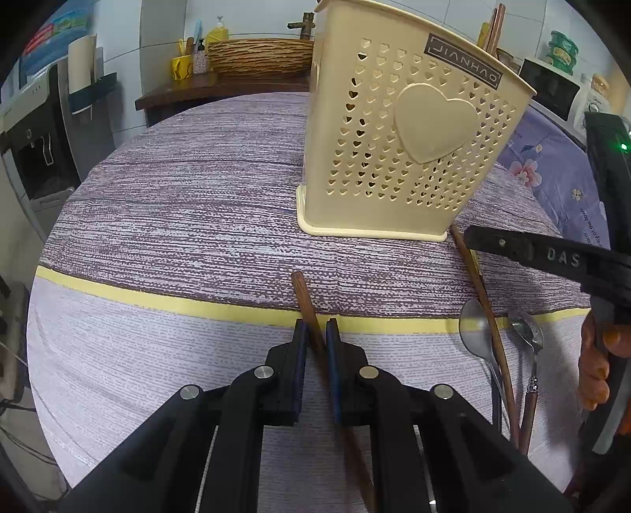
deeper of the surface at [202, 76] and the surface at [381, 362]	the surface at [202, 76]
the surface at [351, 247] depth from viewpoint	6.7 in
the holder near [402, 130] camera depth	4.3 in
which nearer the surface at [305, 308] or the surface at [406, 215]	the surface at [305, 308]
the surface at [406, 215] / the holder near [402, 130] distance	2.8 in
